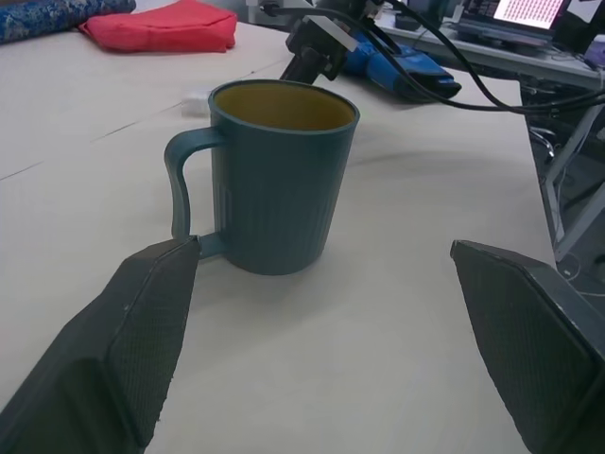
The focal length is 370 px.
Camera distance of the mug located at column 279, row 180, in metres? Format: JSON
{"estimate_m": 0.182}
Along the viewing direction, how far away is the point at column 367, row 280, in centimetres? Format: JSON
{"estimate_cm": 23.0}
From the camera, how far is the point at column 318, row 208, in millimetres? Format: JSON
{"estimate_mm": 203}
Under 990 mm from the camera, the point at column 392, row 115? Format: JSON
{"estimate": true}
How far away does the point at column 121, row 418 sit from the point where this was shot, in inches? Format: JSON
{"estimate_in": 2.4}
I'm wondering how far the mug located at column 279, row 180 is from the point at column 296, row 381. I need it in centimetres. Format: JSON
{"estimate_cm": 9.5}
